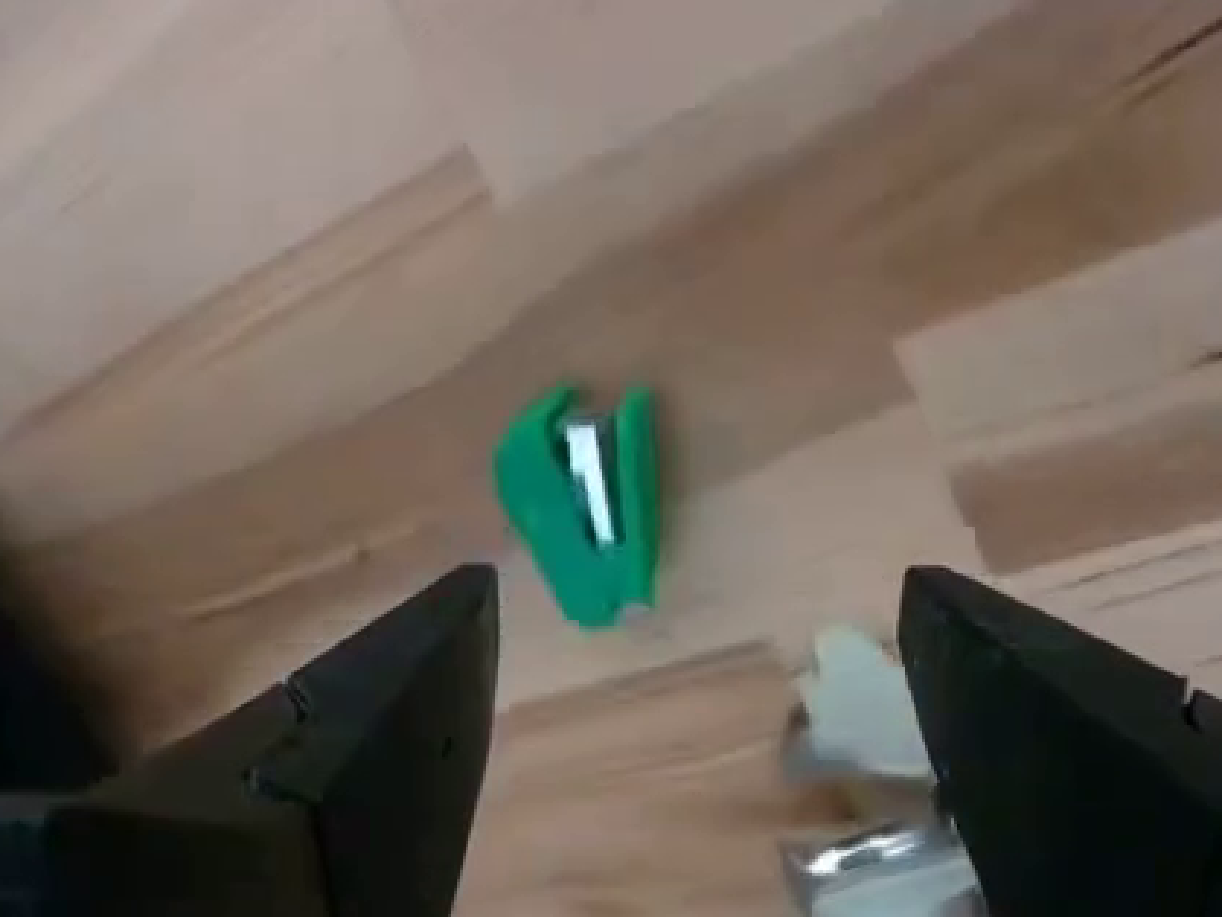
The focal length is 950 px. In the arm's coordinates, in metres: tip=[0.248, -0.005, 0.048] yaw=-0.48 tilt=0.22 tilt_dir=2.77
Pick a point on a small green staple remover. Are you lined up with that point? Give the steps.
Small green staple remover: pixel (583, 505)
Where the gripper would land: (739, 453)
Offset right in the picture ≈ -0.024 m
Offset up in the picture ≈ -0.006 m
Picture right, in the arm's axes = (cos(yaw), sin(yaw)) = (cos(-0.48), sin(-0.48)) = (0.887, -0.462)
Picture up, in the arm's axes = (-sin(yaw), cos(yaw)) = (0.462, 0.887)
Move = offset right × picture right + offset up × picture up = -0.024 × (0.887, -0.462) + (-0.006) × (0.462, 0.887) = (-0.024, 0.006) m
Goal = tip + move = (0.248, -0.005) + (-0.024, 0.006) = (0.224, 0.001) m
Length of the move = √((-0.024)² + 0.006²) = 0.025 m
Lined up (within 0.02 m)? 0.025 ≥ 0.02, so no
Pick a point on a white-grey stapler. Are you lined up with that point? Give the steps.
White-grey stapler: pixel (868, 767)
Where the gripper would land: (739, 453)
Offset right in the picture ≈ 0.027 m
Offset up in the picture ≈ -0.064 m
Picture right, in the arm's axes = (cos(yaw), sin(yaw)) = (cos(-0.48), sin(-0.48)) = (0.887, -0.462)
Picture up, in the arm's axes = (-sin(yaw), cos(yaw)) = (0.462, 0.887)
Move = offset right × picture right + offset up × picture up = 0.027 × (0.887, -0.462) + (-0.064) × (0.462, 0.887) = (-0.006, -0.069) m
Goal = tip + move = (0.248, -0.005) + (-0.006, -0.069) = (0.242, -0.074) m
Length of the move = √((-0.006)² + (-0.069)²) = 0.069 m
Lined up (within 0.02 m)? 0.069 ≥ 0.02, so no
